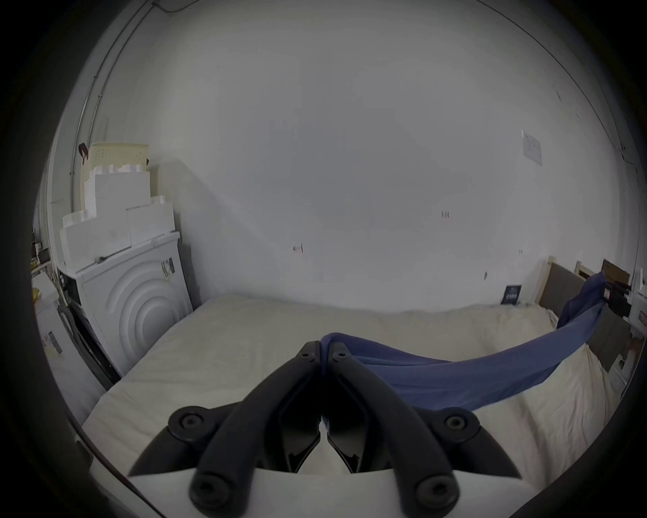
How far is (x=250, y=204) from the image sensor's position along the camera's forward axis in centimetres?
80.1

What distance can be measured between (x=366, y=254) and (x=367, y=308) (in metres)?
0.264

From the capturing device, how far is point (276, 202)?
2.582 feet

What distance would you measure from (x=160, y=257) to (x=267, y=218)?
1.737ft

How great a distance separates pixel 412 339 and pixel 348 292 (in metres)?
0.363

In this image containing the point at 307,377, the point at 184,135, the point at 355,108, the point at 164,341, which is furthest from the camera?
the point at 184,135

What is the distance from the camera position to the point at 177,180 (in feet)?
2.596

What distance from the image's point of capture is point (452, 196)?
0.692 metres

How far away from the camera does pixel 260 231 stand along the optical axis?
835mm

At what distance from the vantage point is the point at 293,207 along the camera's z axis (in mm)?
788

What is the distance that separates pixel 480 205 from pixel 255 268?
113.2 cm

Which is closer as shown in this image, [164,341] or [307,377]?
[307,377]

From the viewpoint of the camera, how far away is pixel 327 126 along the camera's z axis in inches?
26.11

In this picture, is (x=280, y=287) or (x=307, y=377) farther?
(x=280, y=287)

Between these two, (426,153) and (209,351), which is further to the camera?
(426,153)

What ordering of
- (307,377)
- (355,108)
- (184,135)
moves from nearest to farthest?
1. (307,377)
2. (355,108)
3. (184,135)

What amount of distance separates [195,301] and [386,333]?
3.612ft

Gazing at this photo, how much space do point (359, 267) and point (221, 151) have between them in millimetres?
855

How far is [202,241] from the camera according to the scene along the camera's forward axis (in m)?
0.883

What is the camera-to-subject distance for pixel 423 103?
1.880 feet

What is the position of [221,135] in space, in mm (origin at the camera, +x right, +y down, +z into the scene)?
(-489, -597, 704)

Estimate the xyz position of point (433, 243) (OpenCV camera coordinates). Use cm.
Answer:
(49.3, -7.4, 76.8)

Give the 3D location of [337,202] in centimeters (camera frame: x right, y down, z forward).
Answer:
(5.4, -23.5, 76.2)
